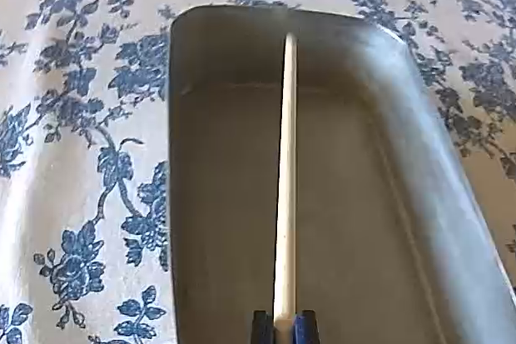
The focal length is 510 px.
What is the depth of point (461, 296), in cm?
20.9
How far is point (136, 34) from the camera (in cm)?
30.3
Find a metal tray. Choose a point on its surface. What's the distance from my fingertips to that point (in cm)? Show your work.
Where the fingertips would meet: at (283, 333), depth: about 13.1 cm
Metal tray: at (403, 281), depth: about 23.4 cm
Forward = object depth - fingertip depth = 23.4 - 13.1 = 10.3 cm
Right of the fingertips: about 5.6 cm
Down from the fingertips: about 0.4 cm
Total distance = sqrt(forward^2 + right^2 + down^2) = sqrt(10.3^2 + 5.6^2 + 0.4^2) = 11.7 cm
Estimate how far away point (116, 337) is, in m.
0.19
